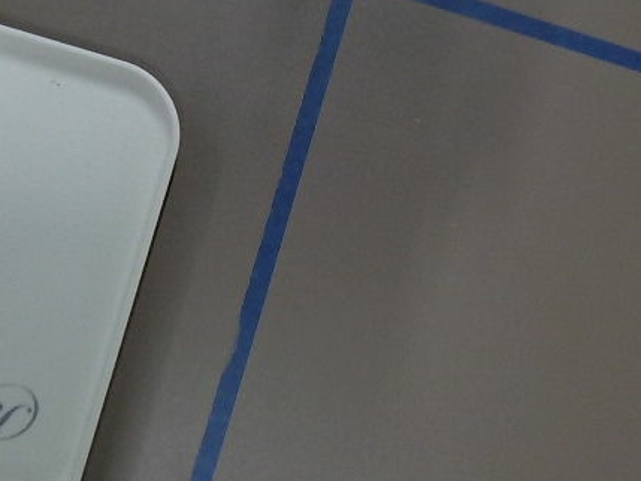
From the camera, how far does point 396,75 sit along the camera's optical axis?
1.124ft

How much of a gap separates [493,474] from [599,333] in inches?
3.50

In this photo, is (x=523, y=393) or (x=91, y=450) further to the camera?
(x=523, y=393)

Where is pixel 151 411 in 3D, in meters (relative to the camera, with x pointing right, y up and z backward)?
(-0.081, -0.082, -0.335)

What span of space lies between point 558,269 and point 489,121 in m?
0.083

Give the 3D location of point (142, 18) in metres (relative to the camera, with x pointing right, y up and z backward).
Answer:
(-0.087, 0.108, -0.327)

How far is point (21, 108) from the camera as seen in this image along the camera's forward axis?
32.0 cm

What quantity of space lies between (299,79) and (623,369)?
22.1 centimetres

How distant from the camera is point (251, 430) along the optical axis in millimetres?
341

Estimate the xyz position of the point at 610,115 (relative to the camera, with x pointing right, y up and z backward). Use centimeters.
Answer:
(14.8, 6.4, -35.6)

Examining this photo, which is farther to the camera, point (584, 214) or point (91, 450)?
point (584, 214)

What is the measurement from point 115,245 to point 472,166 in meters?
0.180

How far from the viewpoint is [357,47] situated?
34.0 cm

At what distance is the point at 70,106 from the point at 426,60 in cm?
17.6

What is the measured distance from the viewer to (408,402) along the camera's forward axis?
350 millimetres

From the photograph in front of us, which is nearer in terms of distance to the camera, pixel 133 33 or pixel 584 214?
pixel 133 33

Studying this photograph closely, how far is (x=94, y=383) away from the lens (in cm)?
32.9

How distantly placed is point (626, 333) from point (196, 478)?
0.228m

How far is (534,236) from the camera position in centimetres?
35.4

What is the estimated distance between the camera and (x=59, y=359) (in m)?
0.327

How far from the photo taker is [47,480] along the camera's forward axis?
0.328m
